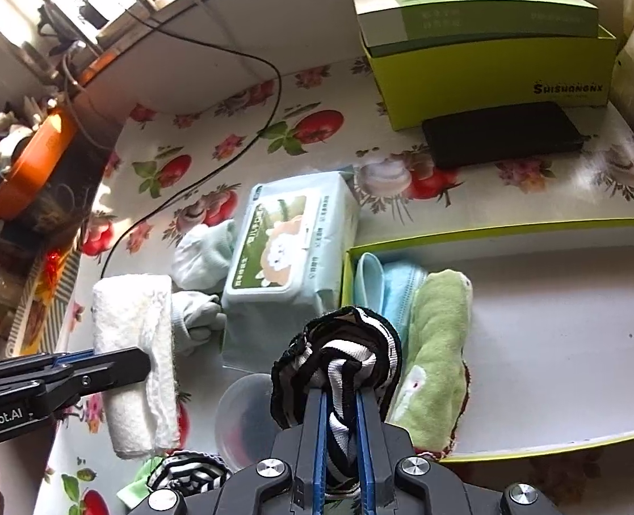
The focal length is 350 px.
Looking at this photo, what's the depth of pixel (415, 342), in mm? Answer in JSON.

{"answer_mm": 212}

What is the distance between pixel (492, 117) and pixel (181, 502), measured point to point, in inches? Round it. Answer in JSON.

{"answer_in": 15}

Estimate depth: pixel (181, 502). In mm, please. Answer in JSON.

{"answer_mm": 60}

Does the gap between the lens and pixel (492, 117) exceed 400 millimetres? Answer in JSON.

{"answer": false}

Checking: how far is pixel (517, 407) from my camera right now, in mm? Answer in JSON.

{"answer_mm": 187}

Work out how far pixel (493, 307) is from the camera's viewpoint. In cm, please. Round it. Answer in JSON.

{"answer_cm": 23}

